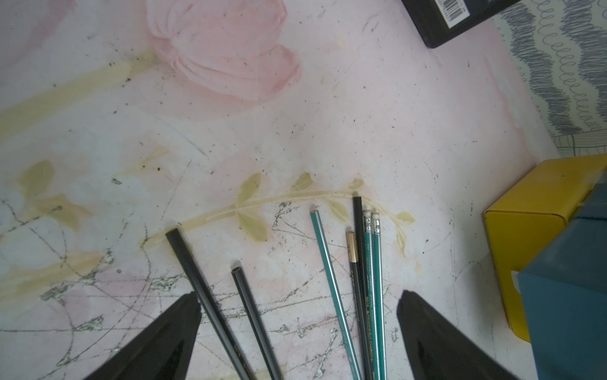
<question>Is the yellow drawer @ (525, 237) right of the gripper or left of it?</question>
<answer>right</answer>
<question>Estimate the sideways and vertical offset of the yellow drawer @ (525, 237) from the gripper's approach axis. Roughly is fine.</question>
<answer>right: 27 cm / down: 8 cm</answer>
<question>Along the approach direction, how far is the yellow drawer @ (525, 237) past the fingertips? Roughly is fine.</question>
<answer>14 cm</answer>
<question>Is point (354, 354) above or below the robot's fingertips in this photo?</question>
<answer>below</answer>
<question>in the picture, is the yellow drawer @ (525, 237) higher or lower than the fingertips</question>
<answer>higher</answer>
